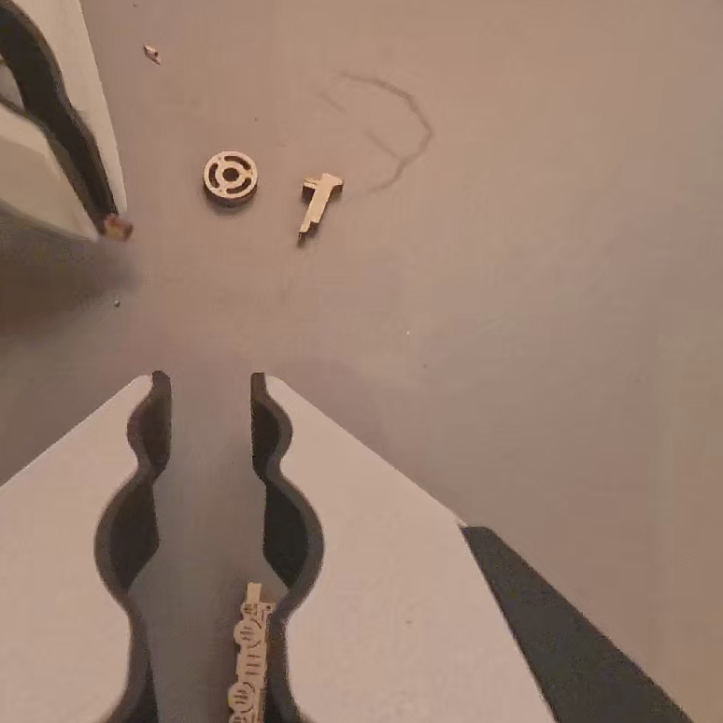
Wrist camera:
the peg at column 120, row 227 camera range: 17 cm
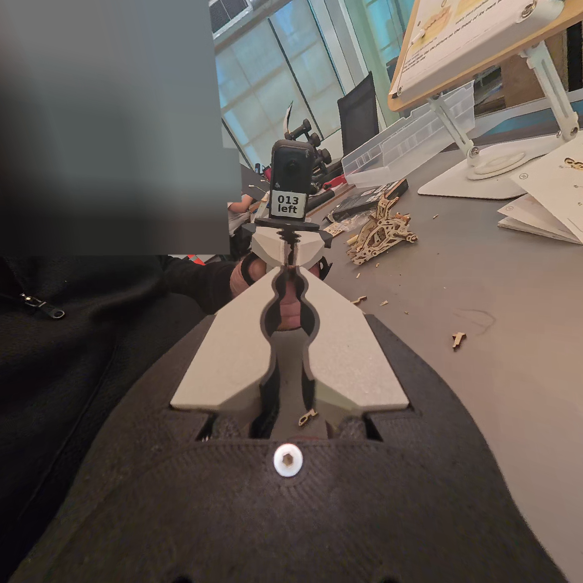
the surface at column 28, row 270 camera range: 18 cm
